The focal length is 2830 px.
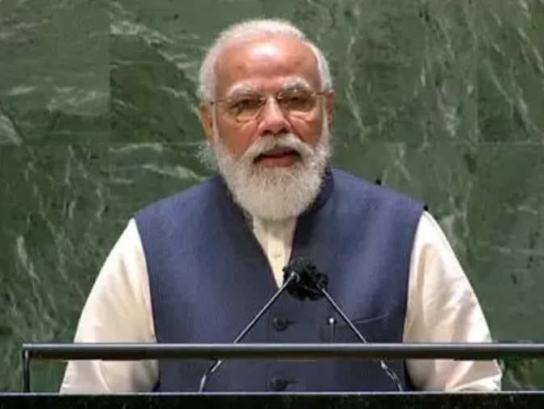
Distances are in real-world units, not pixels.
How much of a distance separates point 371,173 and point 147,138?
0.72m

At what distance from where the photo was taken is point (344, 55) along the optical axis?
8828mm

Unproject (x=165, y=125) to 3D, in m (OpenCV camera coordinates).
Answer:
(-0.33, -0.25, 8.85)

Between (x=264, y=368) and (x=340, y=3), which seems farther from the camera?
(x=340, y=3)

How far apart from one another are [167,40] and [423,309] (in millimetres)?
3074

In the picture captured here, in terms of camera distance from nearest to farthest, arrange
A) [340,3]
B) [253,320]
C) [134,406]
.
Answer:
[134,406] → [253,320] → [340,3]

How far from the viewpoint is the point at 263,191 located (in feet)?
19.7

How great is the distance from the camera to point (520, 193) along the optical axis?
8.95 metres

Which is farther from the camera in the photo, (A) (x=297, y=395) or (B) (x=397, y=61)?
(B) (x=397, y=61)

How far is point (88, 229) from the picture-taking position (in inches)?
352

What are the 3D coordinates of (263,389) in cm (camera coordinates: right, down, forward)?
(-2, 37, 561)

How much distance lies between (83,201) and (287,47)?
3.05 m

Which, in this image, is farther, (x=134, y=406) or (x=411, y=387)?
(x=411, y=387)

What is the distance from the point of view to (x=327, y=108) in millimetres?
6105

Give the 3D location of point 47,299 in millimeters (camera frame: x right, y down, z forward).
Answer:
(-713, 303, 8977)

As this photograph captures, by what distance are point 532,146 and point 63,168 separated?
1481mm

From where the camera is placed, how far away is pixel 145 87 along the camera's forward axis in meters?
8.84

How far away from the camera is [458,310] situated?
19.3 ft

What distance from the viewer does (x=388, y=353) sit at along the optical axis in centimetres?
384

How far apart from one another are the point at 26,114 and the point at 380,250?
120 inches

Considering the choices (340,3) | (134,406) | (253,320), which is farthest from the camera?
(340,3)

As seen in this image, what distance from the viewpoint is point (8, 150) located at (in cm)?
888

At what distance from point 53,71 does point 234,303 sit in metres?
3.12
